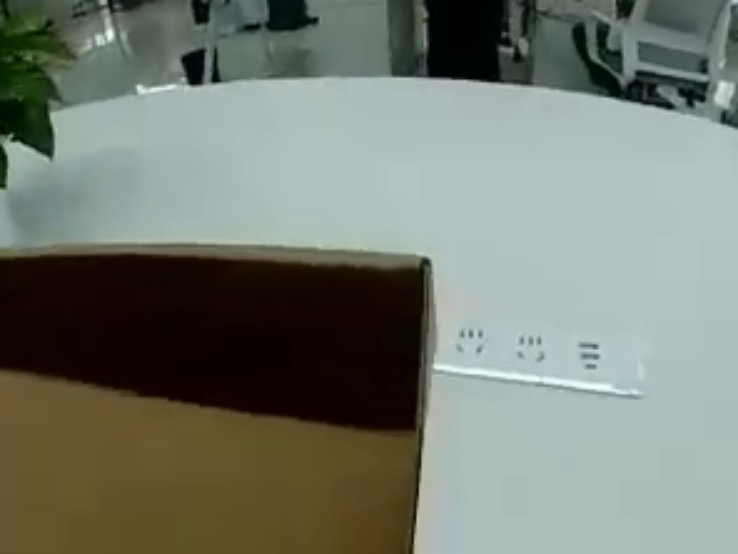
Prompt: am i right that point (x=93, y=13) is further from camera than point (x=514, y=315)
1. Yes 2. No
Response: 1. Yes

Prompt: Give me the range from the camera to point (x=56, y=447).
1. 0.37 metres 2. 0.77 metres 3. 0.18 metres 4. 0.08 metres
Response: 3. 0.18 metres

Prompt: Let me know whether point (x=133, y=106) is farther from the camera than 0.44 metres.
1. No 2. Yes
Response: 2. Yes

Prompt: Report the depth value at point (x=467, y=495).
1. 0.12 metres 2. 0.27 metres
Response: 2. 0.27 metres

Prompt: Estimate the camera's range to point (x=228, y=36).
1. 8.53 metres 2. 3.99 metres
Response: 2. 3.99 metres

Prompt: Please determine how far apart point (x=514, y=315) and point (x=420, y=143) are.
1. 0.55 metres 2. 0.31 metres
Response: 2. 0.31 metres

